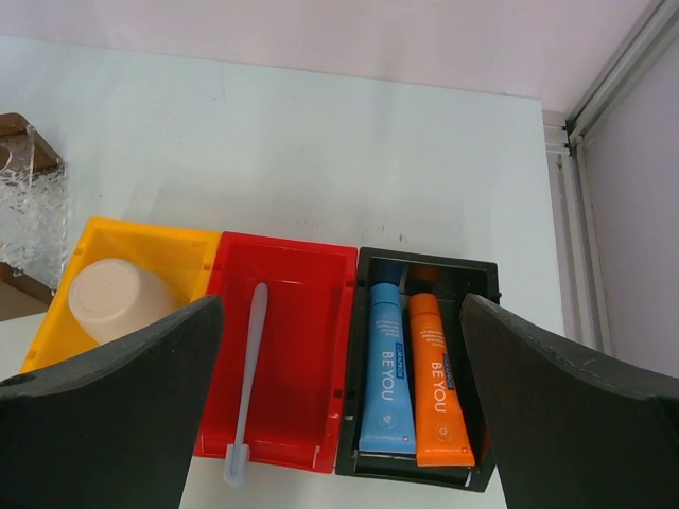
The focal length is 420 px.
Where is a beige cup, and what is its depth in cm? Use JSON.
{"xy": [117, 297], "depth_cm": 30.6}
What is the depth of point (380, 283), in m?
0.394
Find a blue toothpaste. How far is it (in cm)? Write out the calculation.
Position in the image: (387, 428)
Endpoints: (387, 283), (387, 452)
Size in pixels = 452 − 283 = 169 px
Real size ≈ 14.5 cm
Distance = focal length × real size / size in pixels = 420 × 14.5 / 169 = 36.0 cm
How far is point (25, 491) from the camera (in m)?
0.062
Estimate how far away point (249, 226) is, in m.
0.458
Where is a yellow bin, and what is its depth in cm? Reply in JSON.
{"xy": [180, 255], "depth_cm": 38.7}
